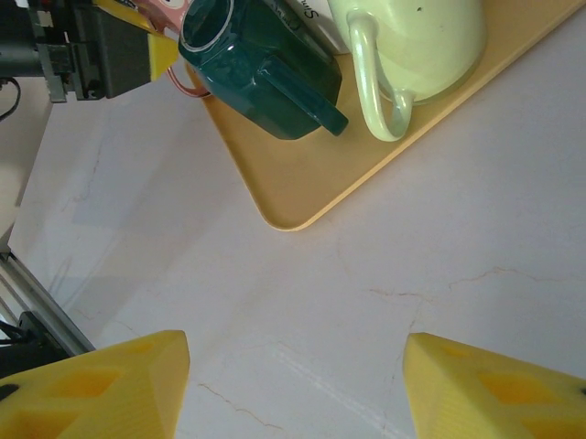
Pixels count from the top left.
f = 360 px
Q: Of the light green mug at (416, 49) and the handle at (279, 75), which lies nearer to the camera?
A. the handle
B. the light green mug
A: B.
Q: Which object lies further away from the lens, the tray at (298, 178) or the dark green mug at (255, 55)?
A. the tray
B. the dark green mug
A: A.
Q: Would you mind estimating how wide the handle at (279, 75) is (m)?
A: 0.014 m.
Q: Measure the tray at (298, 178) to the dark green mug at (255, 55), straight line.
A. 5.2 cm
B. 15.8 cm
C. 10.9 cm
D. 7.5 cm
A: C.
